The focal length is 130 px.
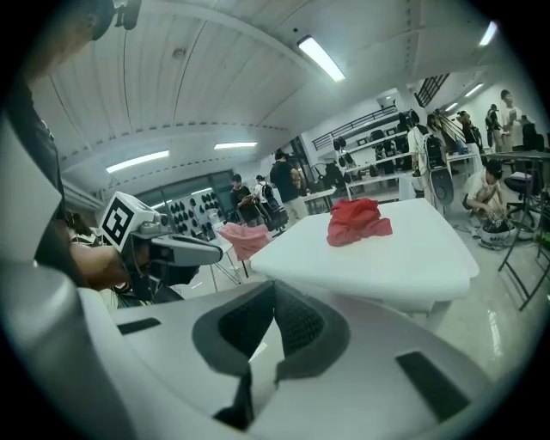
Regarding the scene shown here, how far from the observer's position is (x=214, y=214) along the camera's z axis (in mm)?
3744

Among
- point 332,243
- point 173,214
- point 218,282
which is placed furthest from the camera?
point 173,214

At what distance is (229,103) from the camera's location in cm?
180.7

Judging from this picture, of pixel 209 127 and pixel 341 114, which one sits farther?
pixel 341 114

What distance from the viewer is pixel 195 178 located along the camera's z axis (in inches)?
158.93

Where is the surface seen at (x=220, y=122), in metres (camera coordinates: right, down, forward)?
(-1.110, -1.995, 2.240)

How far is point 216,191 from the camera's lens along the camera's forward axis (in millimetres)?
4464

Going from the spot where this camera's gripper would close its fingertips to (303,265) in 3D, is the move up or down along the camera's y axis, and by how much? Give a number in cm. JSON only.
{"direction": "down", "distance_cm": 11.0}

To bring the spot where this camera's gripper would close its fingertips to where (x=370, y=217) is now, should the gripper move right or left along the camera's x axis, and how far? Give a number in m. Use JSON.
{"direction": "right", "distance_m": 0.354}

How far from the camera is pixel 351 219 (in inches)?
16.46

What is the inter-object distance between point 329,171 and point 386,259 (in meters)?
4.162

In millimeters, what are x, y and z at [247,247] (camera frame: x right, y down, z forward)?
(-386, 437, 1837)

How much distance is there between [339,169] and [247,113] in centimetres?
294.9

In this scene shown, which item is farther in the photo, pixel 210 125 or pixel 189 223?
pixel 189 223

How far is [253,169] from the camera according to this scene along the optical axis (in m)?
5.188

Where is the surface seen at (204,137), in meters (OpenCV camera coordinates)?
(-1.589, -1.850, 2.478)

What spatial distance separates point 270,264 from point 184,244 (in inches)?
15.88

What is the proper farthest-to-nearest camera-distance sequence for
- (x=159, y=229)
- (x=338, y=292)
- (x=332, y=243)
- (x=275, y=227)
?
(x=275, y=227)
(x=332, y=243)
(x=338, y=292)
(x=159, y=229)

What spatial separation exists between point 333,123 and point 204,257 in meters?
10.062

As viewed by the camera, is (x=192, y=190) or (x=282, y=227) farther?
(x=192, y=190)

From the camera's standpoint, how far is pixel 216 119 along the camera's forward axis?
83.18 inches

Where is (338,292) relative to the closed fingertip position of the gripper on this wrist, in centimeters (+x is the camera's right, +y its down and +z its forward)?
(18.5, 15.4, 20.2)

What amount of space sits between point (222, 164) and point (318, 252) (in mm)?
4886

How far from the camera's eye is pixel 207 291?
5.887 ft

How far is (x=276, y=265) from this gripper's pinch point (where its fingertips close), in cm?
40.7

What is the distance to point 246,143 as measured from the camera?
294.0 centimetres

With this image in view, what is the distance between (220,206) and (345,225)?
460.5cm
